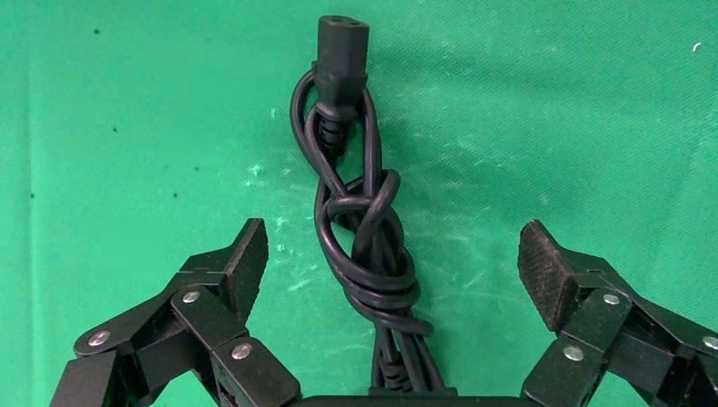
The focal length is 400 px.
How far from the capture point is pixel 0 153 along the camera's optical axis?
0.24m

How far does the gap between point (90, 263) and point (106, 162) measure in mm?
65

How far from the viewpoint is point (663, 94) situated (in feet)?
0.55

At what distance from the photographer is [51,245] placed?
0.807 ft

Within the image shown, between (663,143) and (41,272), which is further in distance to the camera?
(41,272)

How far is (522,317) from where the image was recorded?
0.647ft

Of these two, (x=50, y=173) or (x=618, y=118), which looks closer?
(x=618, y=118)

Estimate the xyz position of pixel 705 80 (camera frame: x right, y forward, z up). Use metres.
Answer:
(0.148, 0.164, 0.052)

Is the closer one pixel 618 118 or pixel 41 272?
pixel 618 118

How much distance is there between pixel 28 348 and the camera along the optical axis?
0.864 ft

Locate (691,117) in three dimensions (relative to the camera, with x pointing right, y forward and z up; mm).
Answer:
(145, 168, 38)

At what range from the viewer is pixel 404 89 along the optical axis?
0.19m

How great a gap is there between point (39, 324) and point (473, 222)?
283mm

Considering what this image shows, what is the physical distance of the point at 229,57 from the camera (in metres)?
0.20

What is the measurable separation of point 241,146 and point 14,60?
0.14 metres

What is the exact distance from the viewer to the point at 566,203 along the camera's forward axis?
0.605 feet

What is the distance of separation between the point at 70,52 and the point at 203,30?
7.9 centimetres

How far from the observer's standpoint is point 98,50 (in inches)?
8.36

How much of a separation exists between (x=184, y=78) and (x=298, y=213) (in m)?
0.09

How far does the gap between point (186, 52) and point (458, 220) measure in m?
0.16

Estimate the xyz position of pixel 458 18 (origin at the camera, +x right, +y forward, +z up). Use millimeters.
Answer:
(45, 179, 84)
